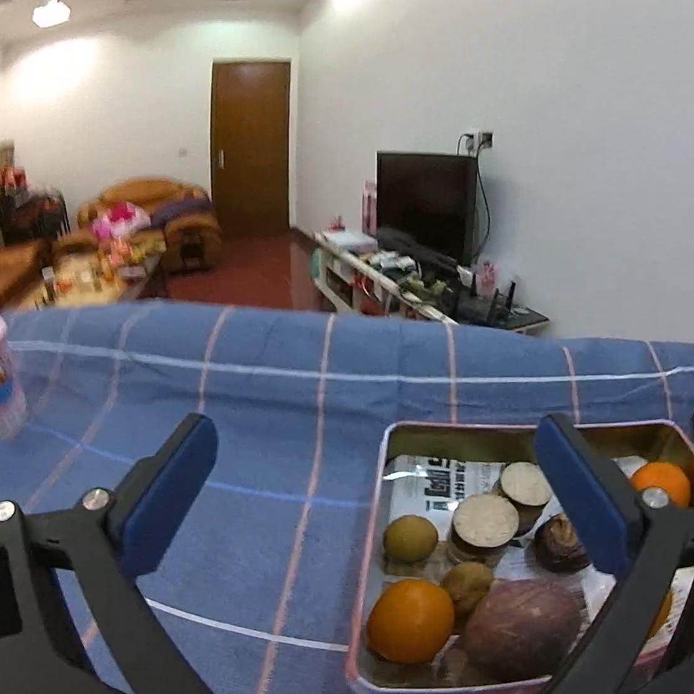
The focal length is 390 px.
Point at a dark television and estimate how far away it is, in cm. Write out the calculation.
Position in the image: (425, 191)
Edge pixels: (424, 245), (428, 153)
Span in pixels = √((428 - 424)² + (245 - 153)²) = 92 px
Real span ≈ 42.0 cm
Depth = focal length × real span / span in pixels = 390 × 42.0 / 92 = 178.0 cm
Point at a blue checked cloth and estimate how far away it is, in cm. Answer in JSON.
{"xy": [251, 590], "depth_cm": 14.5}
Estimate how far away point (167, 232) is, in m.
2.742
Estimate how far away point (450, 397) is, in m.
0.251
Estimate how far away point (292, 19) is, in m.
3.424
